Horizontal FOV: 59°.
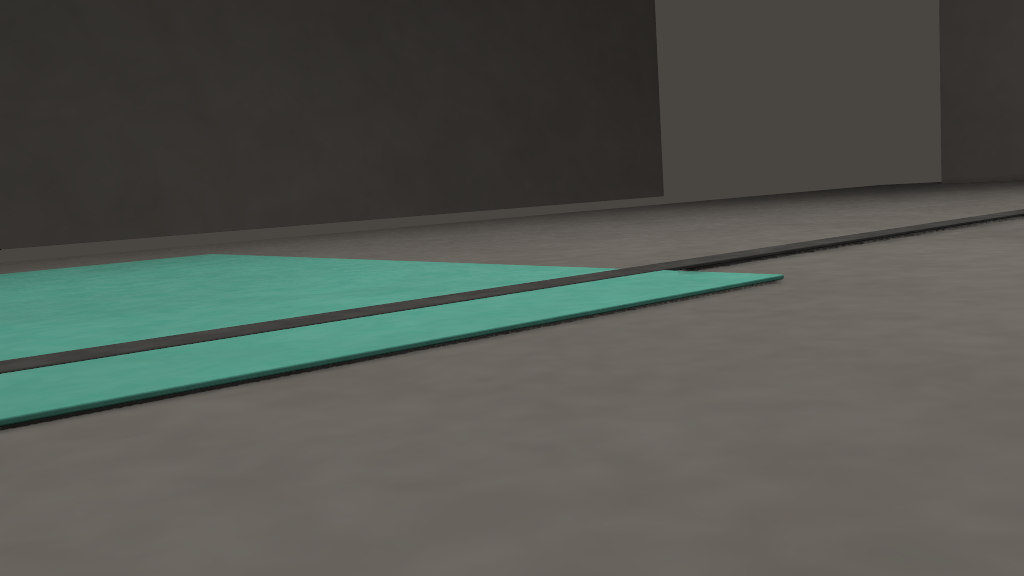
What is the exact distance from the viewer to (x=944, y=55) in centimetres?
574.4

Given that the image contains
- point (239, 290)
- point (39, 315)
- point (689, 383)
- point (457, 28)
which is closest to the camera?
point (689, 383)

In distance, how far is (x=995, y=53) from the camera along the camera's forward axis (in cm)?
550.7

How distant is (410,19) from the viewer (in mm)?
6396

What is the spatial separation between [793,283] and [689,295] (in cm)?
16.5

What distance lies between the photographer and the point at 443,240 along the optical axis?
2723mm

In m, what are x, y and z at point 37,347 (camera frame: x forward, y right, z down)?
(0.916, -0.482, 0.060)

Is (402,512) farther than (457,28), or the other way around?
(457,28)

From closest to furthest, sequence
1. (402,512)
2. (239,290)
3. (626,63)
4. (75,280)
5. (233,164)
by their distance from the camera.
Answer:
(402,512)
(239,290)
(75,280)
(233,164)
(626,63)

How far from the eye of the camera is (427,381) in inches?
26.06

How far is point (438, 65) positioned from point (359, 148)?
36.14 inches

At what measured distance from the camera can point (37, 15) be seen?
4.909 meters

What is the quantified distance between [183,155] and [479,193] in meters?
2.236

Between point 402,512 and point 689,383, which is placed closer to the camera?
point 402,512

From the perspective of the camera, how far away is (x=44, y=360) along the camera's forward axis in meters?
0.815

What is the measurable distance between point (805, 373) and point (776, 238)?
134.7cm

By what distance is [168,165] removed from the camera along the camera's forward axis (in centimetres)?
538.2

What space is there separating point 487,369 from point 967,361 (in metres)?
0.338

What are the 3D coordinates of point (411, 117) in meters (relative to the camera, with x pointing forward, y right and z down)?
(6.436, -0.717, -1.217)

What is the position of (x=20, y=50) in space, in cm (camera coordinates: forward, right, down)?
(486.5, -265.2, -128.2)

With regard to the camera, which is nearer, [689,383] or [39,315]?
[689,383]

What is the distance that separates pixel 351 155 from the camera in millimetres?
6147

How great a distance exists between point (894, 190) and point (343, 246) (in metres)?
3.541
